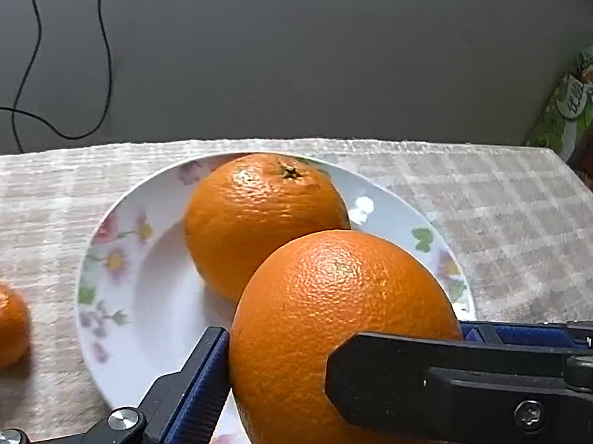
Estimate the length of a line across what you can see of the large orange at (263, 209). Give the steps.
Physical span ≈ 6.9 cm
Edge pixels: (191, 257), (322, 172)
Span in pixels = √((322 - 191)² + (257 - 172)²) = 156 px
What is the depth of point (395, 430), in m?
0.073
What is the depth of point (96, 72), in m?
0.455
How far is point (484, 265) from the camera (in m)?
0.270
